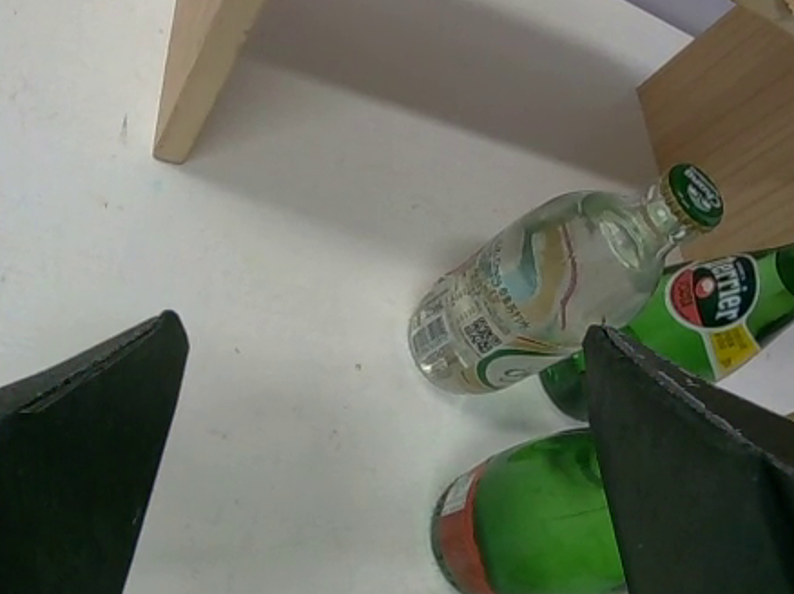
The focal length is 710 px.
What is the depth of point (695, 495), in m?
0.092
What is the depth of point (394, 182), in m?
0.417
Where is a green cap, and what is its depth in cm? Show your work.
Pixel: (691, 192)
Edge pixels: (674, 167), (713, 228)
Span in pixels = sqrt((713 - 674)**2 + (228 - 167)**2) = 72 px
Real span ~ 2.6 cm
Distance = focal length * real span / span in pixels = 710 * 2.6 / 72 = 25.6 cm
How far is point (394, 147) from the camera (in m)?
0.429
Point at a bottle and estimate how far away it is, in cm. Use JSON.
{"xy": [579, 261], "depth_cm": 28.2}
